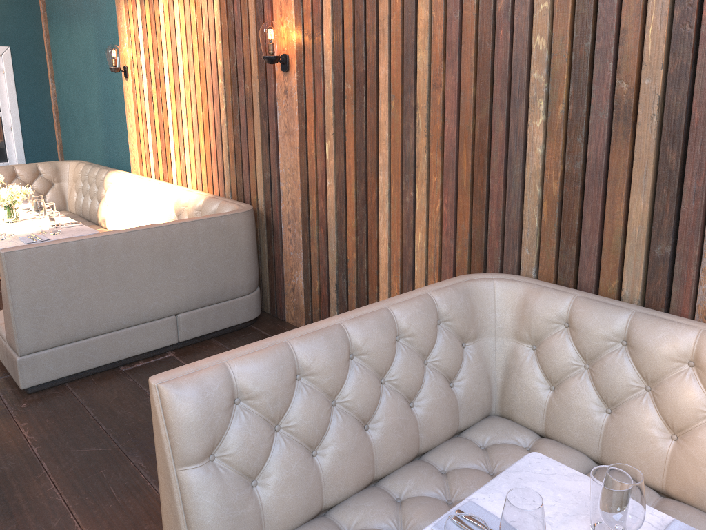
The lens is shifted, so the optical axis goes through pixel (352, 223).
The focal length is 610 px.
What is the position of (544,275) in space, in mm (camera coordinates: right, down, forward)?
(864, 231, 2756)

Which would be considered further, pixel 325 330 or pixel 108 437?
pixel 108 437

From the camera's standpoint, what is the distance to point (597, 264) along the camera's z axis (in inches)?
101

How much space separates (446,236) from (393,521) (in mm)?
1509

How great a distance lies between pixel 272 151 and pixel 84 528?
8.42 ft

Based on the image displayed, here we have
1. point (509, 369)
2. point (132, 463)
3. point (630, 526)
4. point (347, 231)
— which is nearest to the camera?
point (630, 526)

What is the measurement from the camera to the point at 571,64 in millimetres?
2499

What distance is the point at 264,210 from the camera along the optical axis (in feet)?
14.7

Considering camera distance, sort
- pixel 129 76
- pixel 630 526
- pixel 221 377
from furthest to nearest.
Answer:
pixel 129 76 > pixel 221 377 > pixel 630 526

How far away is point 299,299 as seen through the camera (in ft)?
14.2

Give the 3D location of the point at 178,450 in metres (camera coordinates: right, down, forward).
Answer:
(-0.51, 0.66, 1.79)

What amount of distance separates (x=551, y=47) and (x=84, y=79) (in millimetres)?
6153

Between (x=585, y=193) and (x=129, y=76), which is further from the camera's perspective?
(x=129, y=76)

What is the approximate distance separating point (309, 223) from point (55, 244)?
1.53 m

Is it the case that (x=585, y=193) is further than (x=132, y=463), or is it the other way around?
(x=132, y=463)

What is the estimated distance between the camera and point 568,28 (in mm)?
2486

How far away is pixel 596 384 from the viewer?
2342 mm

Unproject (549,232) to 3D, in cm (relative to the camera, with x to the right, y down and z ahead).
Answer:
(87, 4, 270)

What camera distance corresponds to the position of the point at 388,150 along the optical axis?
11.1 ft

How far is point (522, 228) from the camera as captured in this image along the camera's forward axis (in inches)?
112

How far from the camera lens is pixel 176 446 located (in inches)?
70.5

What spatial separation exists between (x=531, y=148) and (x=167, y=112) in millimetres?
3730

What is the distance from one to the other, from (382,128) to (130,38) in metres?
3.54
